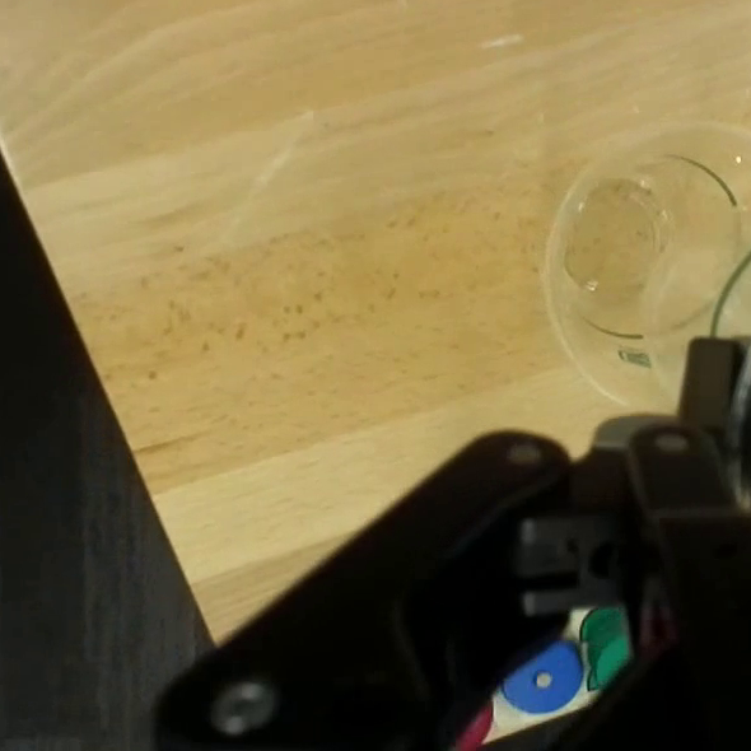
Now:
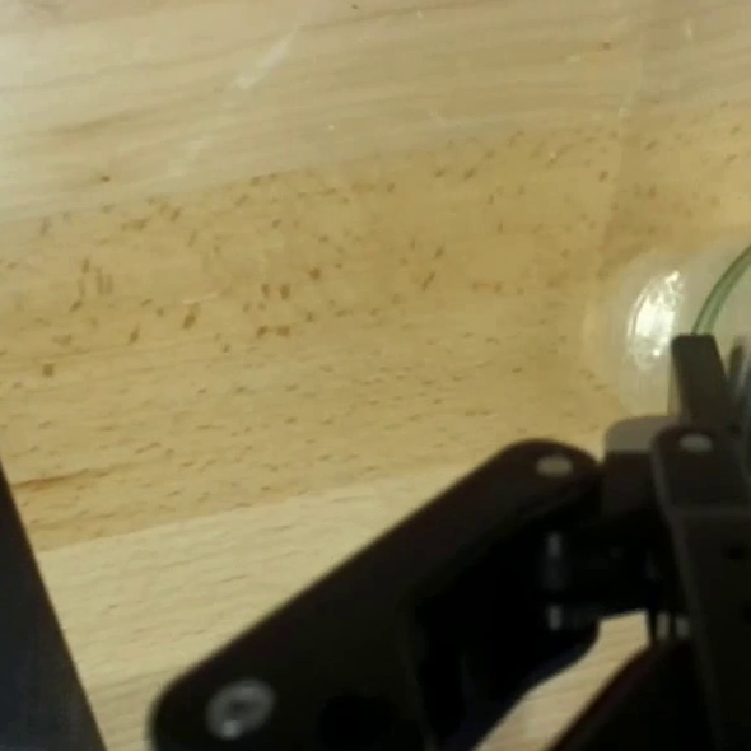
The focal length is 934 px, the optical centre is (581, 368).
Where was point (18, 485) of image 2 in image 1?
[138, 451]
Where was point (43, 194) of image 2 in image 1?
[140, 262]
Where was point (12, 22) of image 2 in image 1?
[111, 156]
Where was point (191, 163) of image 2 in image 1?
[232, 234]
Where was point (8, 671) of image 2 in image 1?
[39, 669]
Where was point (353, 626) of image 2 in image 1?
on the gripper
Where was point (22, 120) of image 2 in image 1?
[123, 217]
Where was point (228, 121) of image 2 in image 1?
[253, 205]
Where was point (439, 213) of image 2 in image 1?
[394, 250]
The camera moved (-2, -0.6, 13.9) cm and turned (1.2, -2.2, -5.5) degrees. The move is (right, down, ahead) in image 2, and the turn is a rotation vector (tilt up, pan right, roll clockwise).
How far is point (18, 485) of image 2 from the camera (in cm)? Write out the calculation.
Match in image 1: (138, 451)
Lens distortion: small
Without the rotation = (138, 451) rotated by (-1.2, 2.2, 5.5) degrees = (174, 429)
Disparity in x = 174 - 18 = 156 px
Pixels from centre = 174 - 581 = -407 px
Depth = (focal length * move right - pixels from centre * move ahead) / disparity = (934 * (-2) - (-407) * 13.9) / 156 = (-1868 - (-5657.3)) / 156 = 3789.3 / 156 = 24.3 cm
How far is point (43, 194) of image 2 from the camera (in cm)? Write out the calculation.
Match in image 1: (140, 262)
Lens distortion: small
Without the rotation = (140, 262) rotated by (-1.2, 2.2, 5.5) degrees = (195, 244)
Disparity in x = 195 - 43 = 152 px
Pixels from centre = 195 - 581 = -386 px
Depth = (focal length * move right - pixels from centre * move ahead) / disparity = (934 * (-2) - (-386) * 13.9) / 152 = (-1868 - (-5365.4)) / 152 = 3497.4 / 152 = 23.0 cm
